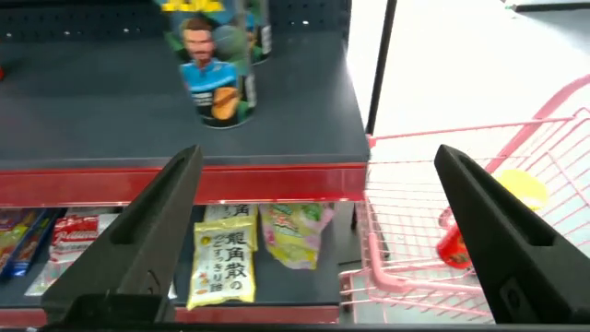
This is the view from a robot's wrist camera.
How far away does the point at (68,214) sit from the point where this was shot (cm)? Just the number. Answer: 67
How far away does the point at (206,314) sit from the point where this was shot (cm)? Just the number. Answer: 55
How far away does the point at (273,195) sit from the point where this was shot (cm)? Just the number. Answer: 28
How far away does the point at (449,248) sit from the point where this was shot (cm)? Just the number. Answer: 51
How far away does the point at (136,275) sit from the point where this was shot (cm)? Just the number. Answer: 7
How far away does the point at (507,285) sit from the point where this was shot (cm)? Just the number. Answer: 8
Checking: how far is the point at (351,136) from my camera right now (cm)? Just the number. Answer: 29
